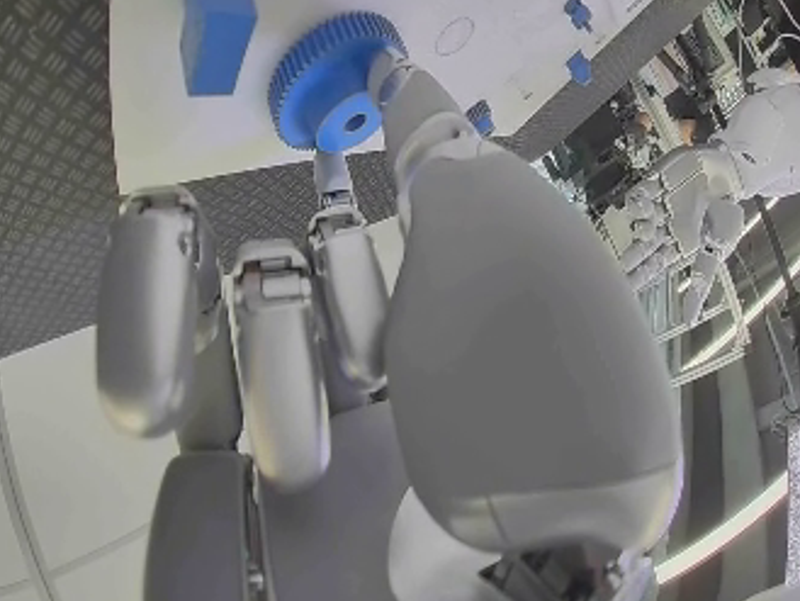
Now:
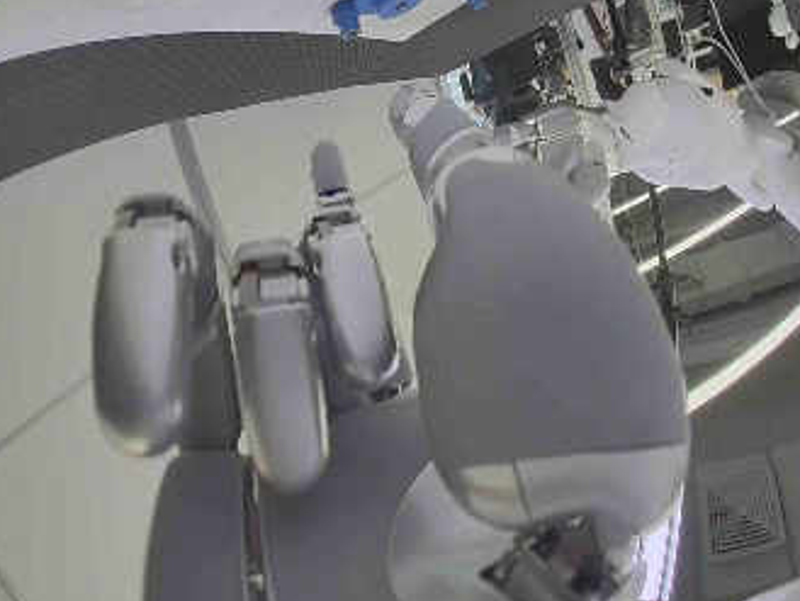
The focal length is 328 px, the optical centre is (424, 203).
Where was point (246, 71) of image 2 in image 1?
[386, 187]
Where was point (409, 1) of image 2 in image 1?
[532, 91]
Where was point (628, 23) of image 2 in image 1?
[703, 51]
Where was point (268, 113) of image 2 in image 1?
[373, 230]
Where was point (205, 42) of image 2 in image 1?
[359, 162]
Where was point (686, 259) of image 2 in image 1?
out of view
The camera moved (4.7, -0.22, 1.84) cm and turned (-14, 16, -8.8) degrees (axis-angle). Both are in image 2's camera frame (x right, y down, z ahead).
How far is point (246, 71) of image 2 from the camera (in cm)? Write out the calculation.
In image 1: (386, 187)
Lens distortion: too large to triangulate
Depth by eye ≈ 25.8 cm
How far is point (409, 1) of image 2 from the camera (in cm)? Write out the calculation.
In image 1: (532, 91)
Lens distortion: too large to triangulate
Depth by eye ≈ 21.7 cm
